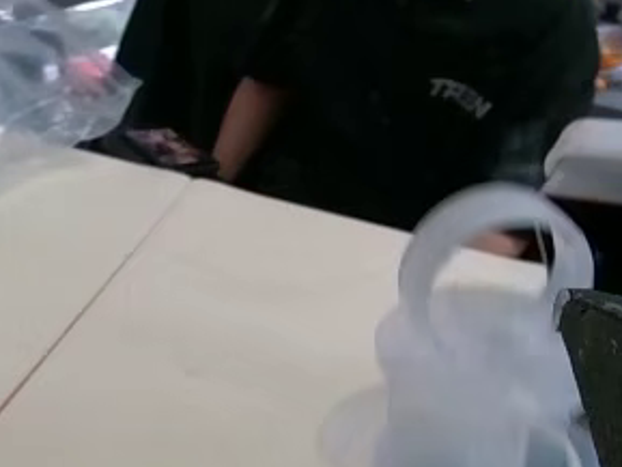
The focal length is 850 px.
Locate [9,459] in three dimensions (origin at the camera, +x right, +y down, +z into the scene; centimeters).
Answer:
(-15.0, 11.3, 40.6)

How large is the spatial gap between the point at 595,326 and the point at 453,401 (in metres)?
0.039

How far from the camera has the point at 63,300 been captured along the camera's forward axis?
544mm

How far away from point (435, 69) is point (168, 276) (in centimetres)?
56.8

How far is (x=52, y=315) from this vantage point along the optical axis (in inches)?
20.73

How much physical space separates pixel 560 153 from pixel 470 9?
85.3 centimetres

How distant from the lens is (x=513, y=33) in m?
1.016

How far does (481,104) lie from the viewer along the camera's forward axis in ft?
3.467

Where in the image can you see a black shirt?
(412, 61)

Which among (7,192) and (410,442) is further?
(7,192)

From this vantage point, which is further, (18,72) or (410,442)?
(18,72)

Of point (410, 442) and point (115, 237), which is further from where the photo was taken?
point (115, 237)

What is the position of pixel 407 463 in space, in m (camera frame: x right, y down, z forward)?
(0.016, 0.038, 0.142)

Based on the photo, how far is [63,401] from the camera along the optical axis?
0.456 metres

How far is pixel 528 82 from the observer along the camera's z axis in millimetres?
1031

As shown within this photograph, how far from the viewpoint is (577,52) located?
3.360 ft

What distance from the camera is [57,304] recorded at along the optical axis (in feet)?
1.773
